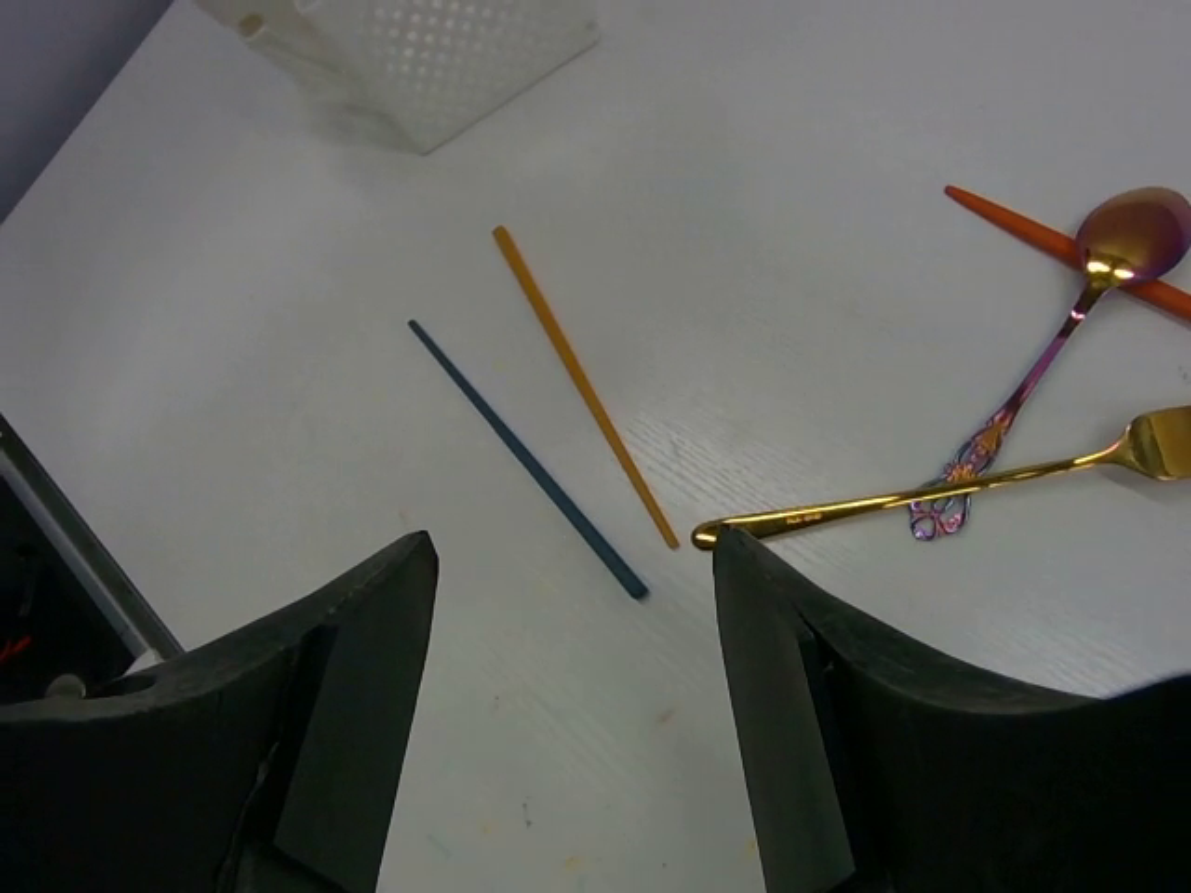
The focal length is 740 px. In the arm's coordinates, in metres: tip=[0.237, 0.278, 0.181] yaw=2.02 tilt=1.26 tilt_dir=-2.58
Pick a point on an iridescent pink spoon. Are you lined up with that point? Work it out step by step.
Iridescent pink spoon: pixel (1136, 237)
Going straight down, the gripper lands at: (717, 636)
Offset right in the image: about 0.166 m
Offset up in the image: about 0.130 m
Image right, in the arm's axes = (cos(yaw), sin(yaw)) = (cos(2.02), sin(2.02)) = (-0.434, 0.901)
Image up, in the arm's axes = (-sin(yaw), cos(yaw)) = (-0.901, -0.434)
Move = offset right * image right + offset up * image up = 0.166 * (-0.434, 0.901) + 0.130 * (-0.901, -0.434) = (-0.189, 0.093) m
New position = tip + move = (0.237, 0.278) + (-0.189, 0.093) = (0.048, 0.371) m
Length of the move = sqrt((-0.189)^2 + 0.093^2) = 0.211 m
Lined up (within 0.02 m)? 0.211 >= 0.02, so no
